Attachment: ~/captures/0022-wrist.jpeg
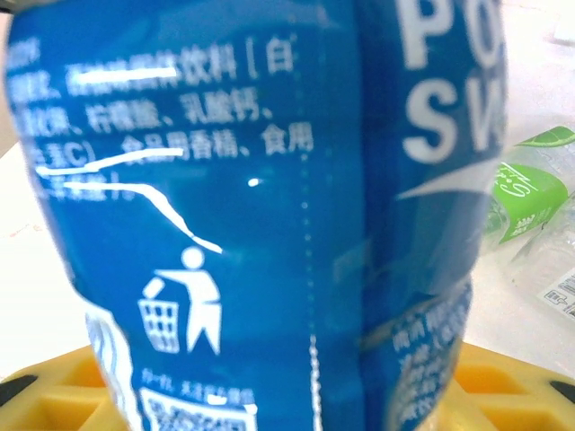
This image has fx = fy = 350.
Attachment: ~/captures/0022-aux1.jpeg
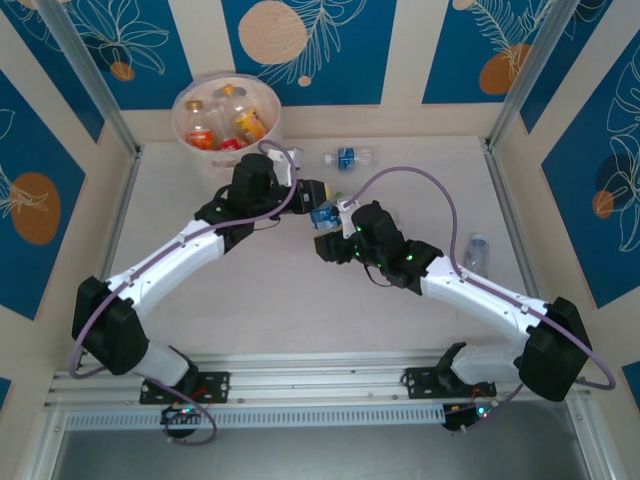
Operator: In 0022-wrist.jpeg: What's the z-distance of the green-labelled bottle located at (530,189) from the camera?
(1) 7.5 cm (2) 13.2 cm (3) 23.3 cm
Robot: 3
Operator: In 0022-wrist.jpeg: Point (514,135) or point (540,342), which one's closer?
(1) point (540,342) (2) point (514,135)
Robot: 1
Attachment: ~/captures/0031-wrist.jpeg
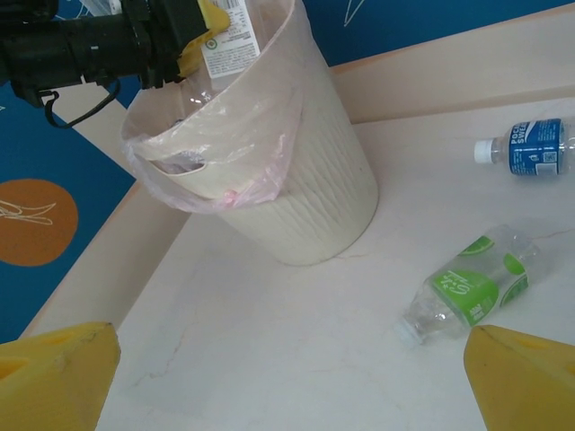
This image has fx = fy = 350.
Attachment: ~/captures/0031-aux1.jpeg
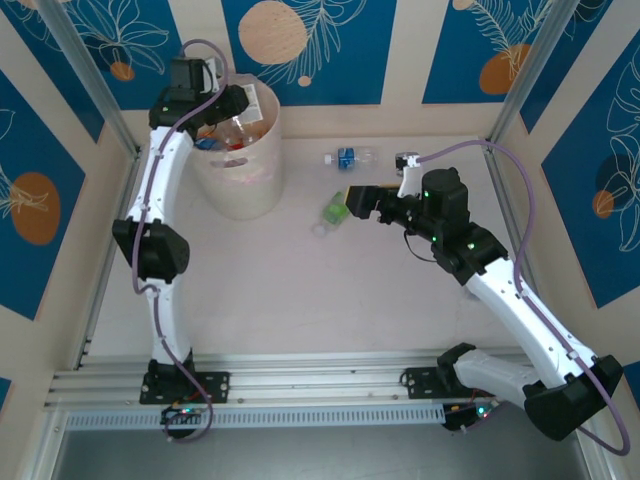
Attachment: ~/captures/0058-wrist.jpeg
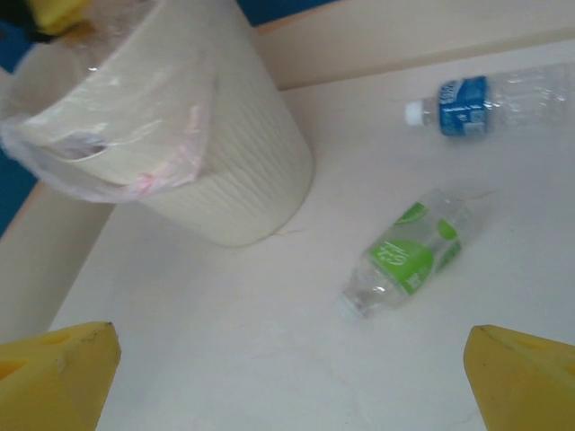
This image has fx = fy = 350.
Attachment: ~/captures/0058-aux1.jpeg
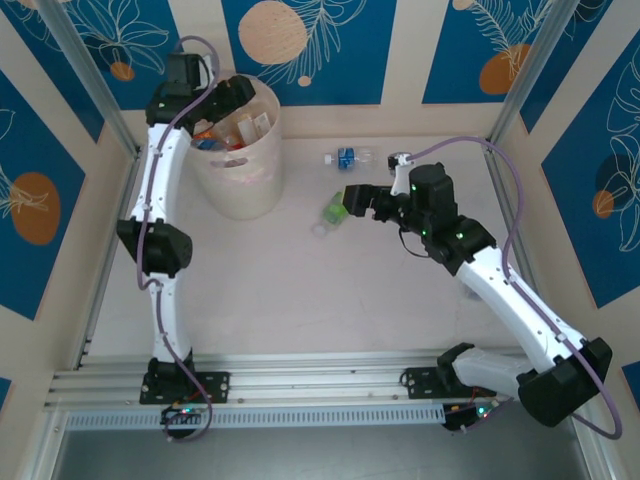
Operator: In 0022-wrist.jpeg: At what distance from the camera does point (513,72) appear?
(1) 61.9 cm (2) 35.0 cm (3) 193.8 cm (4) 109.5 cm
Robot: 2
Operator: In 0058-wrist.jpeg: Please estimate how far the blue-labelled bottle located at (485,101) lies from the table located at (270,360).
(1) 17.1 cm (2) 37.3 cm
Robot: 2
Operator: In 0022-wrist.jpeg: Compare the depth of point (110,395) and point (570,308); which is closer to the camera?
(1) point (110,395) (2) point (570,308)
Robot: 1
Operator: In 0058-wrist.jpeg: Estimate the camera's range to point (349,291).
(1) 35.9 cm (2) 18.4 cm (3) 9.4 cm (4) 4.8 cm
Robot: 1
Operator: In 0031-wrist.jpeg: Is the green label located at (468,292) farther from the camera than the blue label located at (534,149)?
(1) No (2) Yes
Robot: 1
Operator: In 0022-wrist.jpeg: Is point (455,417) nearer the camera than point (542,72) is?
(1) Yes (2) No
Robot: 1
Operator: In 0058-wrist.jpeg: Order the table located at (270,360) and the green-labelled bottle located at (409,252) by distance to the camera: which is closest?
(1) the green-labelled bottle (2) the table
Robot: 1
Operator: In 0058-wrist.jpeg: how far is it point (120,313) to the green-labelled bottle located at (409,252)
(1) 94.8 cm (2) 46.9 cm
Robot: 2
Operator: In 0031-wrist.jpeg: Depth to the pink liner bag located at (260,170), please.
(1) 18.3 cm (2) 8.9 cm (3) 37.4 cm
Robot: 3
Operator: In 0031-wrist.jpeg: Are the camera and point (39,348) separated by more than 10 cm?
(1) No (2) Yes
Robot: 1
